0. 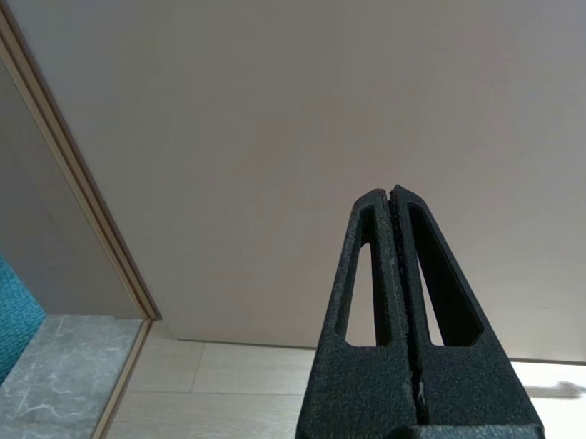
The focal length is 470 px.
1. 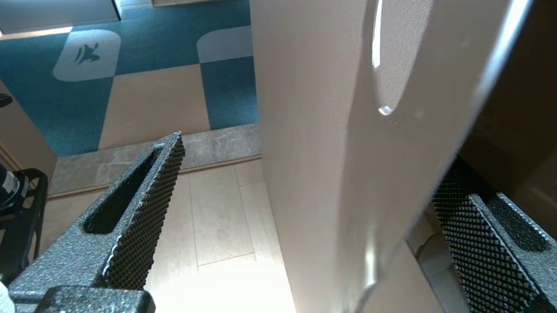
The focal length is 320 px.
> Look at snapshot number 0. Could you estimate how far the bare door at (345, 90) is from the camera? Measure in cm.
57.3
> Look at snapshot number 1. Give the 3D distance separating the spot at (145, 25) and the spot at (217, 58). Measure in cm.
92.3
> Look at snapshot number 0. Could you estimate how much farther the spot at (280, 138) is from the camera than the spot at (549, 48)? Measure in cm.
15.0
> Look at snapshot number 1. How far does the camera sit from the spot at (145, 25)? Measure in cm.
257.0
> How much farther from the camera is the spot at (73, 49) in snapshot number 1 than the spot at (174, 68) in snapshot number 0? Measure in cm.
173.2
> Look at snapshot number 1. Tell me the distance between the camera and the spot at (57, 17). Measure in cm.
256.5
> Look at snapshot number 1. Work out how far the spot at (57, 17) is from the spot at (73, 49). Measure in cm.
49.4
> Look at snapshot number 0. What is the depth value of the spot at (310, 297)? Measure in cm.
84.9
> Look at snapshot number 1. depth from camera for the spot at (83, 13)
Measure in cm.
260.0
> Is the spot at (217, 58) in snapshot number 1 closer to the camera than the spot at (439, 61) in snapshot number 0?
No.
